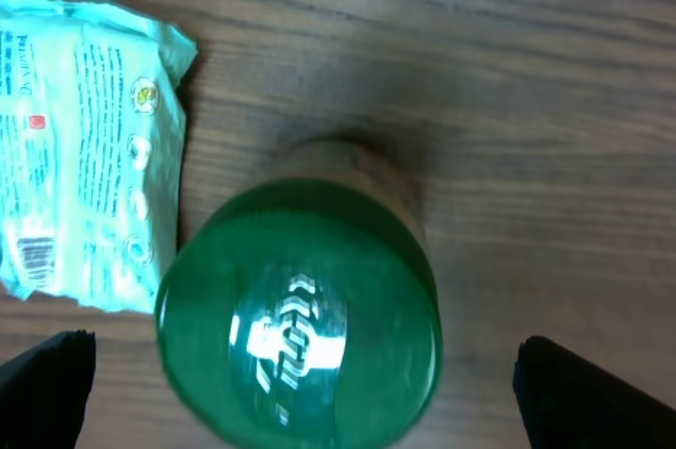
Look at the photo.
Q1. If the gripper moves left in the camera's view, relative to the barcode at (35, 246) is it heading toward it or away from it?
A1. Toward it.

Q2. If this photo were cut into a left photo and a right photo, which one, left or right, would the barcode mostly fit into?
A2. Left.

